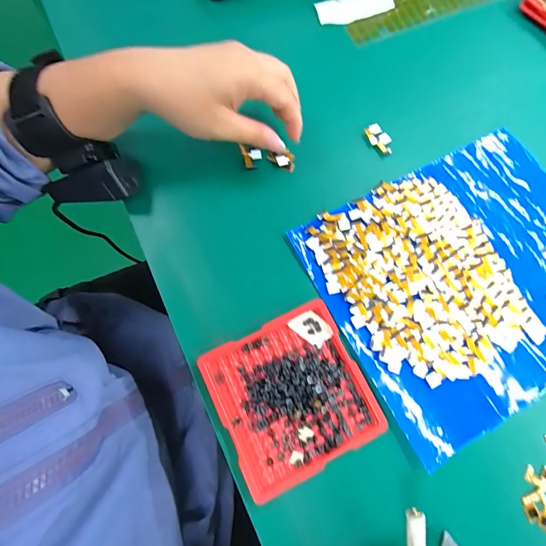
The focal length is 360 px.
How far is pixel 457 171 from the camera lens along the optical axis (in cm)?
31.3

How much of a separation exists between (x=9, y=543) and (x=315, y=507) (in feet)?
0.551

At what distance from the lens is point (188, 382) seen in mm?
353

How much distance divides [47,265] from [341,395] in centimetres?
48.3

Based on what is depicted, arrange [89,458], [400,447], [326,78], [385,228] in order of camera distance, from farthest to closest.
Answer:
1. [326,78]
2. [385,228]
3. [400,447]
4. [89,458]

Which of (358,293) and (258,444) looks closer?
(258,444)

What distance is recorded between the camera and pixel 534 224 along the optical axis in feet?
0.971

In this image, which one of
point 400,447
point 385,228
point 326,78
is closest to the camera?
point 400,447

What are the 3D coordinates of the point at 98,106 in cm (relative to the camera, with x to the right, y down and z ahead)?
(-11.4, -11.1, 24.0)

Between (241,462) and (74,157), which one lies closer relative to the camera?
(241,462)

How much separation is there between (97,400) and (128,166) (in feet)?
0.563

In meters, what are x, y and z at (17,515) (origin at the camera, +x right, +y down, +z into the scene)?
(-0.123, 0.117, 0.189)

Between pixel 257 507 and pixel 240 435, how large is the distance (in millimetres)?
43

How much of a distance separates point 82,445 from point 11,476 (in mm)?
37

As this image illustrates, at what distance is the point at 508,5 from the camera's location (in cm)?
36.0

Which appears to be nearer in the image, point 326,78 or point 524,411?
point 524,411

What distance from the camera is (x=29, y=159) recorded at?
26.7 cm

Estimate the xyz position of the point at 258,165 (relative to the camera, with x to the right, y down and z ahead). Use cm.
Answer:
(-1.2, -9.4, 31.2)

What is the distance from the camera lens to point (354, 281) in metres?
0.282

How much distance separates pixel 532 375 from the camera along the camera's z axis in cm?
26.3

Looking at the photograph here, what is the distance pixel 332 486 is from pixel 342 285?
138 mm

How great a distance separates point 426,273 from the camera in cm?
28.5

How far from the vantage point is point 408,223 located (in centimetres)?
29.7
